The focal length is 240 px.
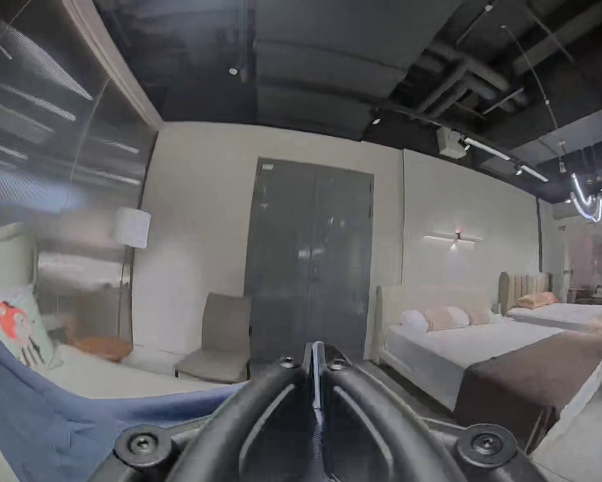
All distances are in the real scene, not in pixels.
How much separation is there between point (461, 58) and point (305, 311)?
3563 millimetres

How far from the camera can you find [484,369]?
1079mm

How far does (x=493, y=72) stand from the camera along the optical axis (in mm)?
1877

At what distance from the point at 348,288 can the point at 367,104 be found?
6.746 ft

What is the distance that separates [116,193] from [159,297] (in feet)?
3.947

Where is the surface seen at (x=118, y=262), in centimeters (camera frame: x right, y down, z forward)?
(-192.7, 21.5, 208.5)

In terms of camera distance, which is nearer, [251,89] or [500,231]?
[251,89]

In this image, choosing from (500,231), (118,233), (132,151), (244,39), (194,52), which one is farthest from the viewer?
(500,231)

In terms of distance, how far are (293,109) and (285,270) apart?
1809mm

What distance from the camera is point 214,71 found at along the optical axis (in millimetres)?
2739

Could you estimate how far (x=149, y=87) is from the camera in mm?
2625

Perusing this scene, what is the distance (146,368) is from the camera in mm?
1820

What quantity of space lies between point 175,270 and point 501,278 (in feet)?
15.511

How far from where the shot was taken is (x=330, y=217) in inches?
109.99

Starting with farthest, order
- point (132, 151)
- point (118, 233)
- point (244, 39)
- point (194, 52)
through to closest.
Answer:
point (194, 52) → point (132, 151) → point (118, 233) → point (244, 39)

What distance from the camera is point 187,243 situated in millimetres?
2504

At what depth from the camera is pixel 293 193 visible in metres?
2.756

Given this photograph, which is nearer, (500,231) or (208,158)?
(208,158)

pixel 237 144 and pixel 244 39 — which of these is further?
pixel 237 144

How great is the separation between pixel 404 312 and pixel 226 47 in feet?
12.968

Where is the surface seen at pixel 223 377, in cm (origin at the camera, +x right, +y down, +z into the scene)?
(-46.4, 79.3, 122.8)

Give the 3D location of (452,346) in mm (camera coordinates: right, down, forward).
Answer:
(1227, 874, 1595)

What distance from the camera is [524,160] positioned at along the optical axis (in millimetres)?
2380
